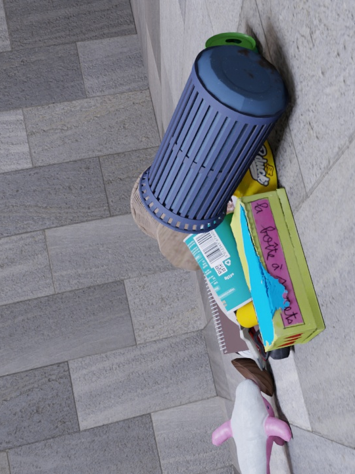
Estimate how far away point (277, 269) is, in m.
0.87
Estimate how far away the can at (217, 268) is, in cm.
102.0
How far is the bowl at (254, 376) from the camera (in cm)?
133.6
